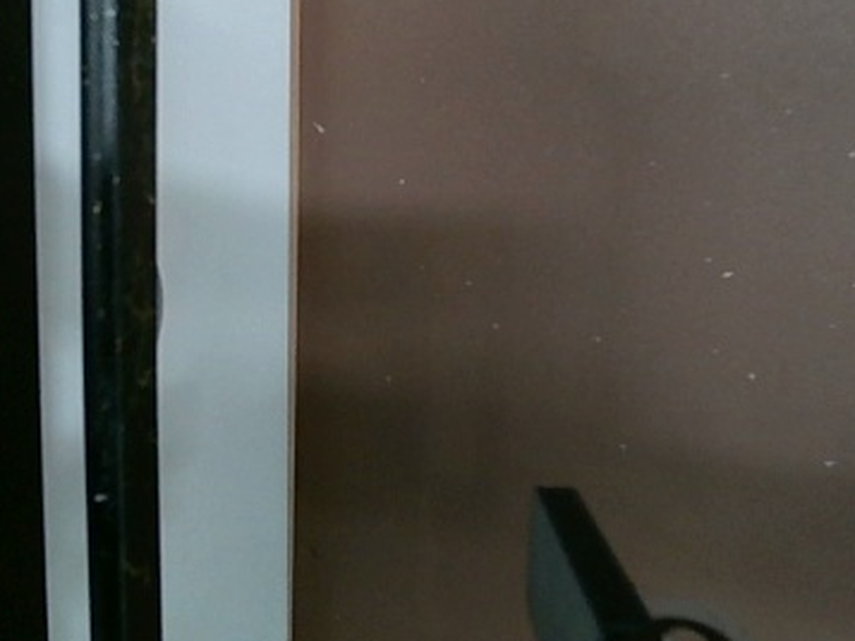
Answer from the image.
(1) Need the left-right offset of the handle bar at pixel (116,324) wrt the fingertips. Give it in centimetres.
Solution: 2.1 centimetres to the left or so.
